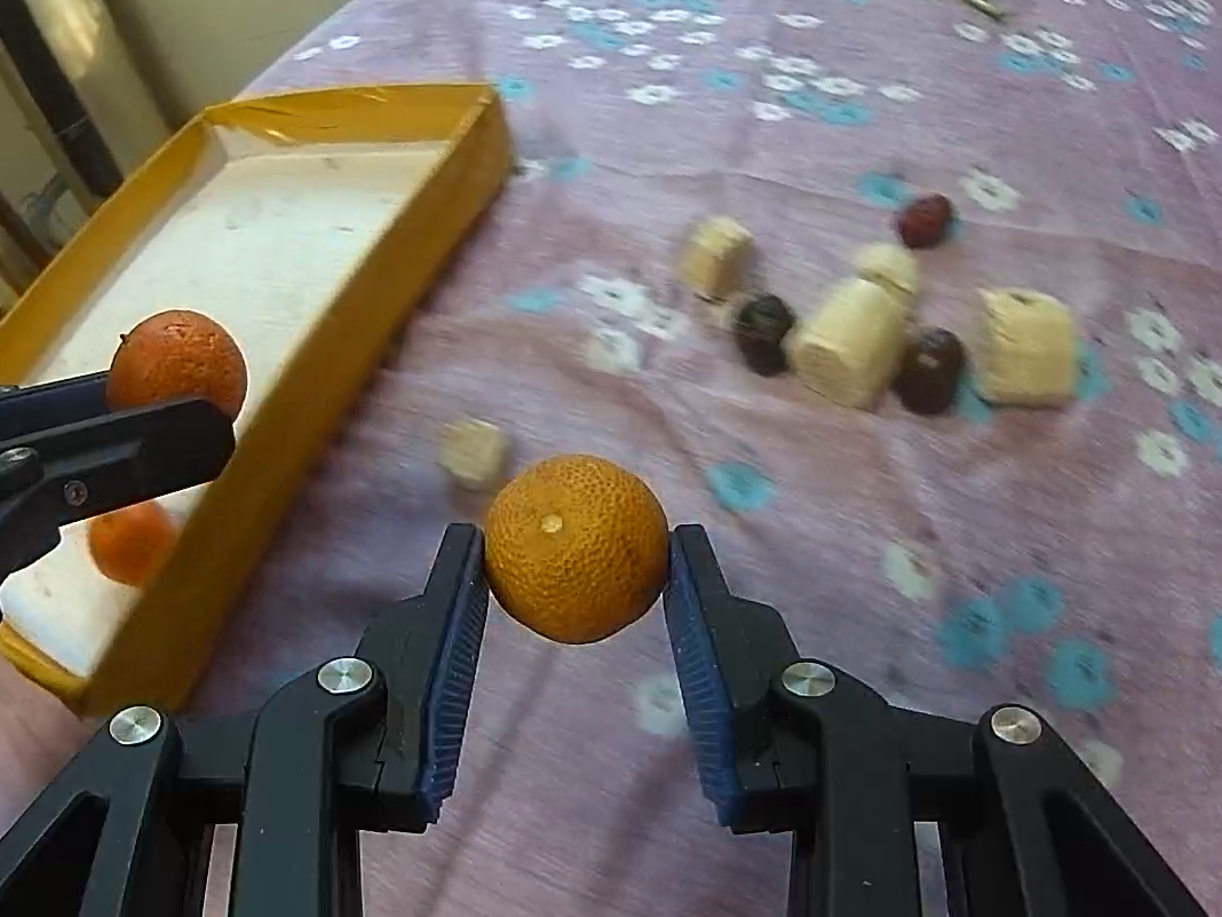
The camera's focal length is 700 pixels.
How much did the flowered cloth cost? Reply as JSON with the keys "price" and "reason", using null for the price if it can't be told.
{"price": null, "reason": "The photo doesn't show what the cloth cost."}

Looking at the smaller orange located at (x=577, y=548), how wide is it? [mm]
29

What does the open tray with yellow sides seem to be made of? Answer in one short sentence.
It seems to be made of cardboard.

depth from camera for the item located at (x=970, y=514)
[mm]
179

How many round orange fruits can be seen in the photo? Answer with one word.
Three

